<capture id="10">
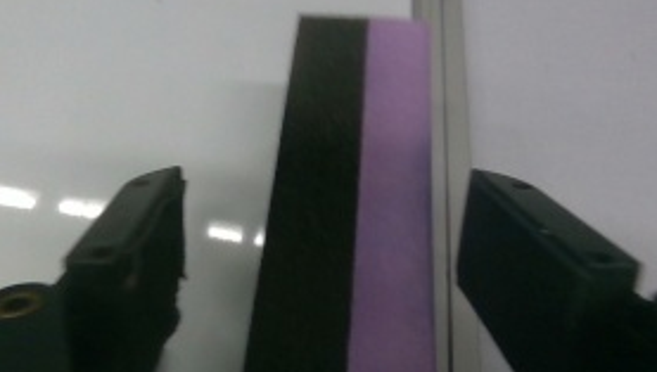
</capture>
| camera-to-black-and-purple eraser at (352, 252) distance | 3 inches |
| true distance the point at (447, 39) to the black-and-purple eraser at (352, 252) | 5 inches |
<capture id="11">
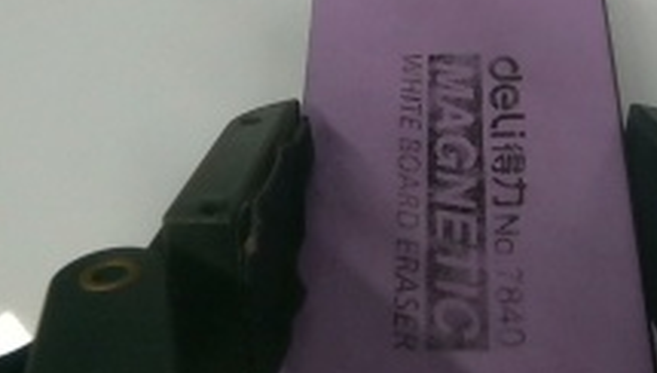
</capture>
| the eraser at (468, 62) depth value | 4 inches |
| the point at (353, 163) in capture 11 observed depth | 4 inches |
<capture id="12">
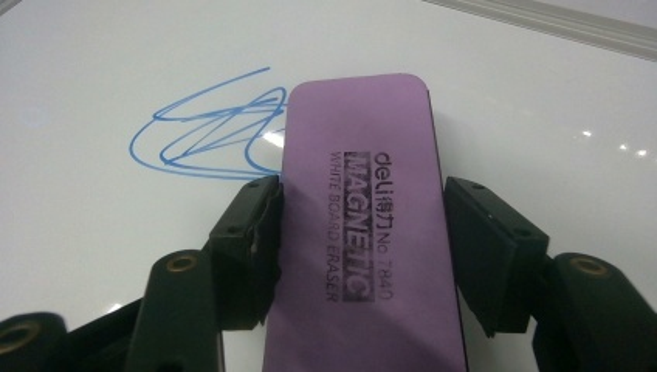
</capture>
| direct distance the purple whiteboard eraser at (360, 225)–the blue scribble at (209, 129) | 4 inches |
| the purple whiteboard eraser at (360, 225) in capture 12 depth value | 3 inches |
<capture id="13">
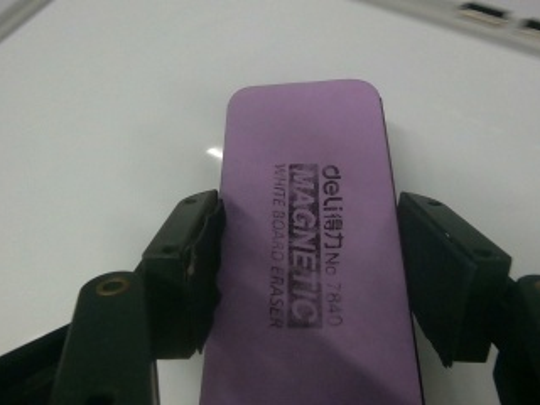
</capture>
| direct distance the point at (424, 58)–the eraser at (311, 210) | 4 inches |
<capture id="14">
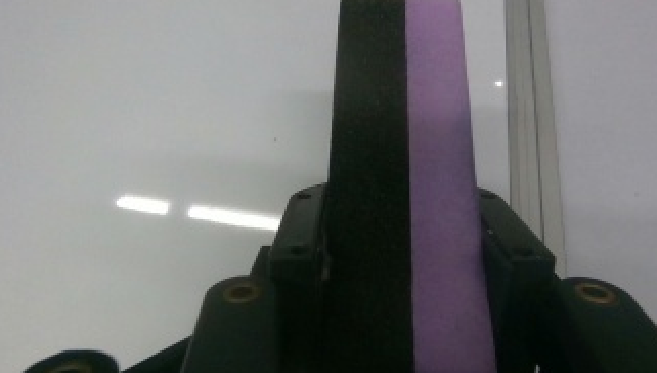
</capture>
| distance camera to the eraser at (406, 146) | 4 inches |
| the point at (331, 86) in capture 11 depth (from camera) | 4 inches |
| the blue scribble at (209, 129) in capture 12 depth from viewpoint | 6 inches |
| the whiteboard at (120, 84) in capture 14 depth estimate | 8 inches |
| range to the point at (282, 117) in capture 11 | 4 inches |
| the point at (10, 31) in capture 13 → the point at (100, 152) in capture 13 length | 4 inches |
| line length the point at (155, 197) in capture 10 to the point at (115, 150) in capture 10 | 3 inches |
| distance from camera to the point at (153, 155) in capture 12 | 6 inches |
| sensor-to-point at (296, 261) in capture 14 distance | 3 inches |
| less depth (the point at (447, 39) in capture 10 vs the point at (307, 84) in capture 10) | The point at (307, 84) in capture 10 |
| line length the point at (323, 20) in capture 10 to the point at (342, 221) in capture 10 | 2 inches |
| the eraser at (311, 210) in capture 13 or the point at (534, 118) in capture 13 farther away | The point at (534, 118) in capture 13 |
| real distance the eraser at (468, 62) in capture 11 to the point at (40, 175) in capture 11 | 4 inches |
